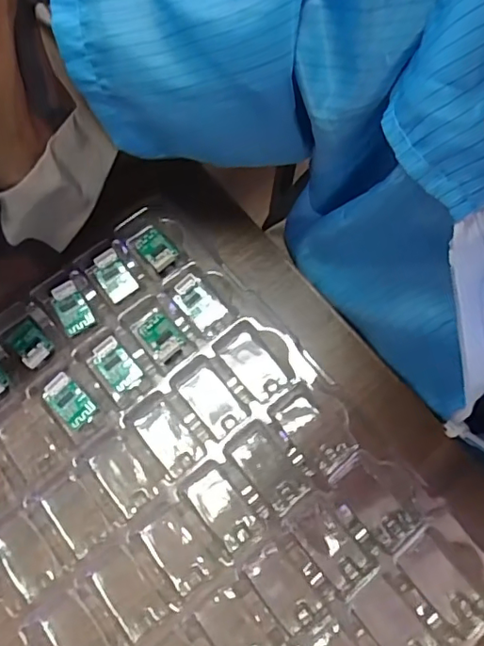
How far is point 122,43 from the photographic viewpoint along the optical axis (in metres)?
0.228

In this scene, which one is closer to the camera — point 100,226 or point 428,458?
point 428,458

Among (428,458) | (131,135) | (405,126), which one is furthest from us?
(428,458)

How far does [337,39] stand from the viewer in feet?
0.676

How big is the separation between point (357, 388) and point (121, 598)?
159 millimetres

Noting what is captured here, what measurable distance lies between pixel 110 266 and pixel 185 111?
117 millimetres

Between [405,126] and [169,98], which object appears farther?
[169,98]

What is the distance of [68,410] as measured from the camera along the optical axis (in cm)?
30.4

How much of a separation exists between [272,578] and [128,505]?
80 millimetres

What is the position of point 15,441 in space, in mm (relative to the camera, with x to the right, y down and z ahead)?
(-123, 64, 306)

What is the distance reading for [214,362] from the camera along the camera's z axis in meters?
0.300

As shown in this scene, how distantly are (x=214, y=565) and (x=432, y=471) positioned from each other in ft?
0.395

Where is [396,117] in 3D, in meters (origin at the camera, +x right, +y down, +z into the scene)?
(0.054, -0.072, 0.191)

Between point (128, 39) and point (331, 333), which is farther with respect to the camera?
point (331, 333)

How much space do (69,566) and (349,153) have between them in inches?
9.42

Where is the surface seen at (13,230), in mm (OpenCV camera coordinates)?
(-106, -43, 255)

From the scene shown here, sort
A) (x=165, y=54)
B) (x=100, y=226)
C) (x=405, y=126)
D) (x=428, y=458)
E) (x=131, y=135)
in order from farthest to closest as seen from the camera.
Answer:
(x=100, y=226) → (x=428, y=458) → (x=131, y=135) → (x=165, y=54) → (x=405, y=126)

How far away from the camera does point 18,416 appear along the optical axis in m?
0.311

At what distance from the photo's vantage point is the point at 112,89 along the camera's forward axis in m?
0.244

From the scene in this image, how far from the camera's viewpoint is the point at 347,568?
0.904 feet

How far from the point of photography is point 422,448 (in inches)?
11.78

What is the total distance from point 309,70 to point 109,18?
8.9cm

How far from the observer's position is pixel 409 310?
266mm
